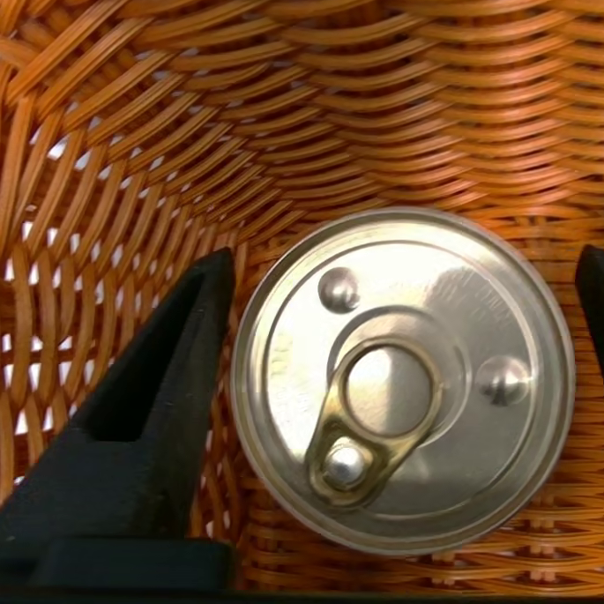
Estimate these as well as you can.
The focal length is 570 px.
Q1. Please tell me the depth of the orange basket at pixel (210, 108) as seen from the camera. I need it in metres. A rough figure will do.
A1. 0.12m.

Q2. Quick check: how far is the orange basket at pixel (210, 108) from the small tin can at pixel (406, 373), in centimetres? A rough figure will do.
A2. Somewhere around 7cm.

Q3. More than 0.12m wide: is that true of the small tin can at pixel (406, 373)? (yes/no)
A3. No

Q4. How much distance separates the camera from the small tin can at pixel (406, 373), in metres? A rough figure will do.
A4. The camera is 0.11m from the small tin can at pixel (406, 373).

